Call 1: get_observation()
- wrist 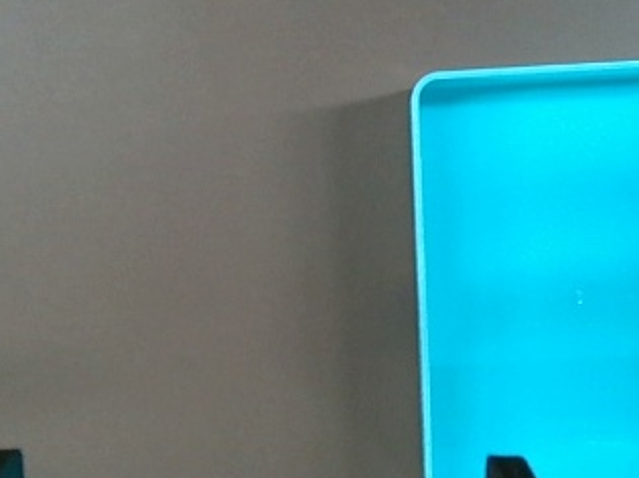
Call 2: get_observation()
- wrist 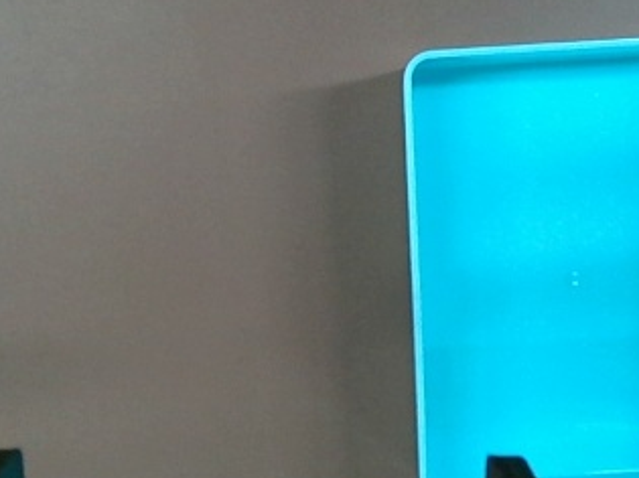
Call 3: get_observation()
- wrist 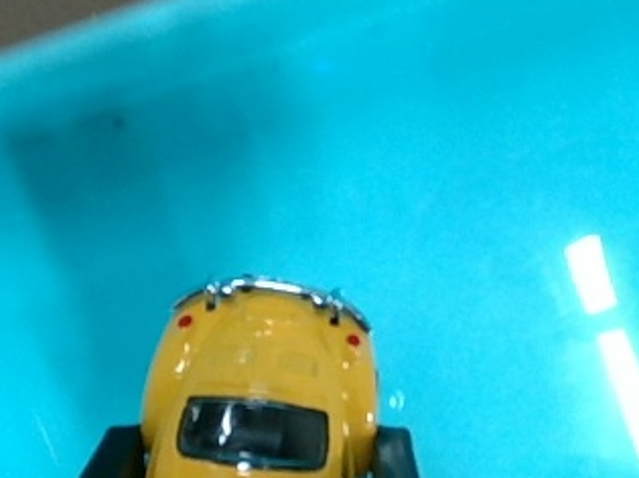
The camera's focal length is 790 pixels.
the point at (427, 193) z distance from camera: 22.6 centimetres
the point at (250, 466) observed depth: 14.0 centimetres
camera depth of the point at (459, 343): 23.6 centimetres
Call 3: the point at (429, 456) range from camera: 24.4 centimetres
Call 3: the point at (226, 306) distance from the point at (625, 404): 14.3 centimetres
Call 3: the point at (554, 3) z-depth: 21.3 centimetres
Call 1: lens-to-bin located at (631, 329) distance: 54.9 centimetres
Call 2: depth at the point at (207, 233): 53.8 centimetres
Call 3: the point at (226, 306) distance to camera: 15.7 centimetres
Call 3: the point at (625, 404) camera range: 24.0 centimetres
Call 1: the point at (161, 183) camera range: 53.5 centimetres
